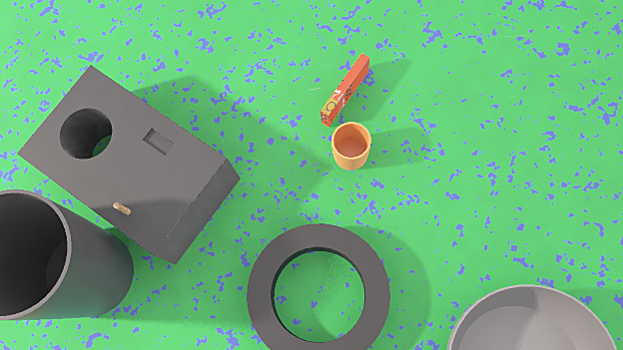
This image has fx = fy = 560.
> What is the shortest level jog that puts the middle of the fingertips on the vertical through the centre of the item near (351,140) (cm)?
18 cm.
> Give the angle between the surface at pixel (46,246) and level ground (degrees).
87°.
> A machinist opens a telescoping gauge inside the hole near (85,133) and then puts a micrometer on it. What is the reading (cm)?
4 cm.
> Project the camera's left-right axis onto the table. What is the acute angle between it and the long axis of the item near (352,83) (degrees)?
56°.
